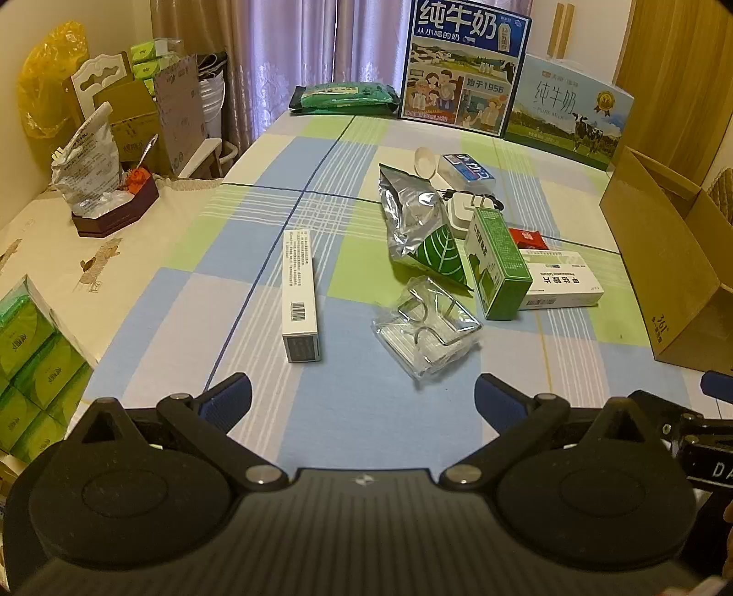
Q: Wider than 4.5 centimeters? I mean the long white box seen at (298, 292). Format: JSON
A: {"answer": false}
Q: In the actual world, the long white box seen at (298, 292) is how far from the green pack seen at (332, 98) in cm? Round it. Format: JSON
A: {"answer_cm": 51}
